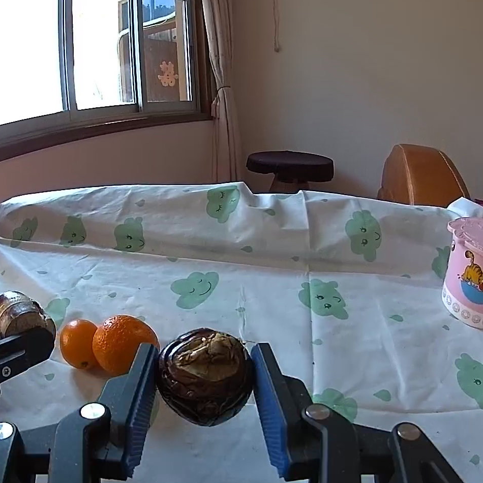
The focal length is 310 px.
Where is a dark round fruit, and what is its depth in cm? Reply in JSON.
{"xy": [205, 377], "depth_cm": 10.2}
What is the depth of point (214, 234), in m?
0.362
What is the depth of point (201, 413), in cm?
10.2
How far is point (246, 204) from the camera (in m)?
0.367
